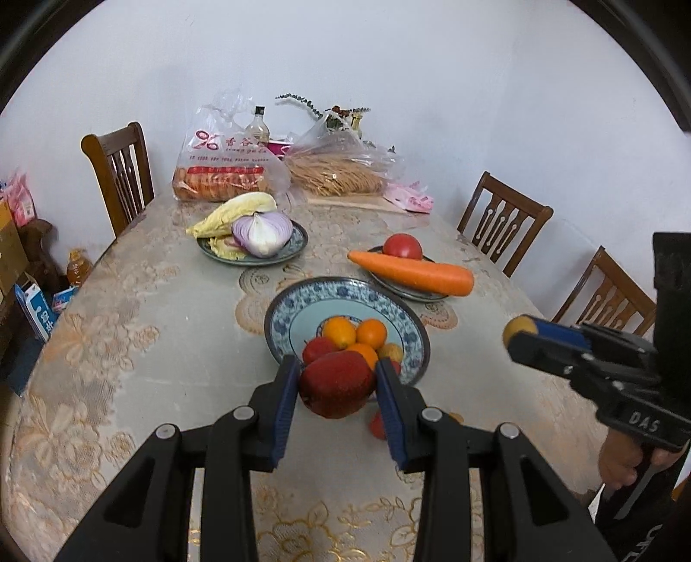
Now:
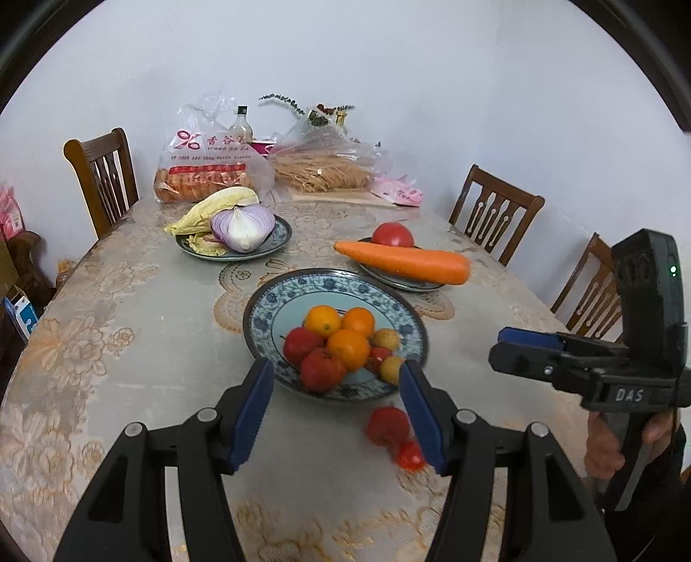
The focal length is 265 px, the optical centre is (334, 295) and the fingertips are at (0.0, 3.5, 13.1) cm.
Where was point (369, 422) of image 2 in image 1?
[374, 419]
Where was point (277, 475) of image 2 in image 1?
[292, 461]
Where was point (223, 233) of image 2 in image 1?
[243, 238]
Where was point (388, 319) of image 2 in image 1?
[394, 326]
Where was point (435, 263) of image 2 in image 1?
[441, 274]
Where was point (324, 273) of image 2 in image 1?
[337, 281]
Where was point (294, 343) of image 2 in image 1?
[312, 348]
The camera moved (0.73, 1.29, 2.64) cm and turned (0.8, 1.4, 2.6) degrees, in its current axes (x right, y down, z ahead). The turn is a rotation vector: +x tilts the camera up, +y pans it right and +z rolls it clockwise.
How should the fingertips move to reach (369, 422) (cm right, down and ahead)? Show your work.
Match in image 1: (374, 419)
Lens distortion: small
Without the rotation = (374, 419) rotated by (-0.8, -1.4, -2.6) degrees = (373, 421)
Shift in x = 373 - 369 = 4 px, too small to triangulate
Depth by eye ≈ 16.7 cm
Right of the camera ≈ 2.4 cm
Down from the camera ≈ 8.8 cm
Offset = (right, down, depth) - fingertips = (2.4, 8.8, 16.7) - (0.0, 3.5, 13.1) = (2.4, 5.3, 3.6) cm
Between the fingers? no
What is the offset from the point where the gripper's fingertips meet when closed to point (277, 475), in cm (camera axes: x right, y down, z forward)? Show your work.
Match in image 1: (292, 461)
Lens distortion: too large to triangulate
Depth by eye ≈ 14.2 cm
Right of the camera ≈ -3.8 cm
Down from the camera ≈ 11.8 cm
Offset = (right, down, depth) - fingertips = (-3.8, 11.8, 14.2) - (0.0, 3.5, 13.1) = (-3.8, 8.3, 1.1) cm
Between the fingers? no
